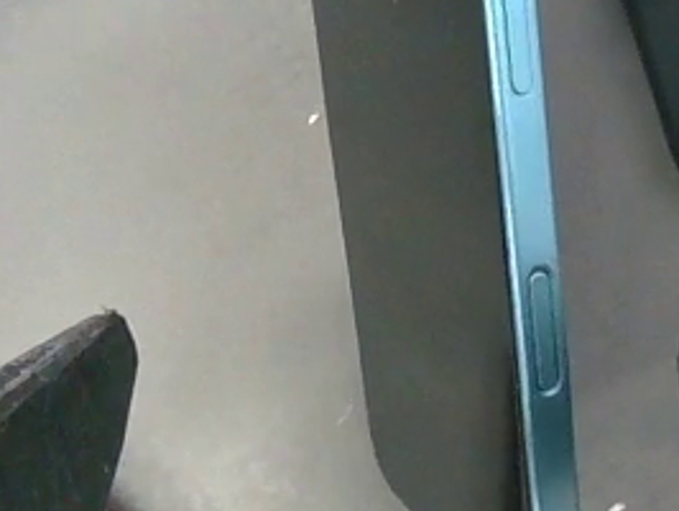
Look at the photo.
- the spot at pixel (x=417, y=343) z distance from camera: 16 centimeters
- the spot at pixel (x=330, y=49) depth (from camera): 17 centimeters
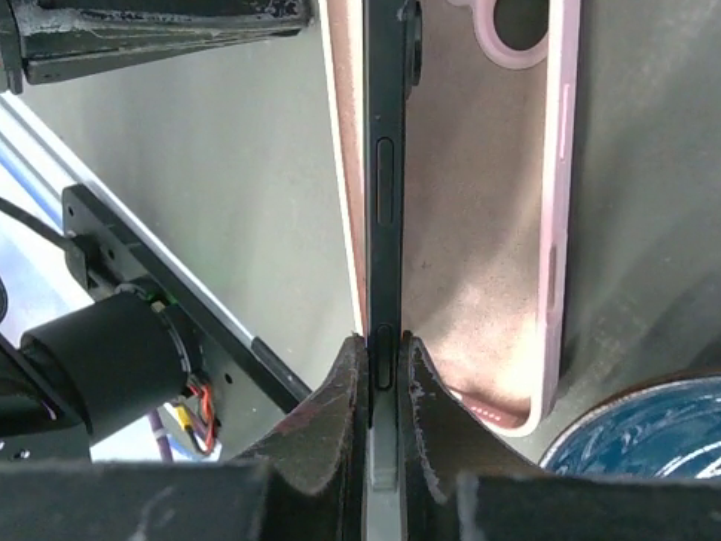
- the spot at pixel (x=705, y=271) z distance from camera: 13 centimeters
- the spot at pixel (x=642, y=94) depth (from camera): 13 centimeters
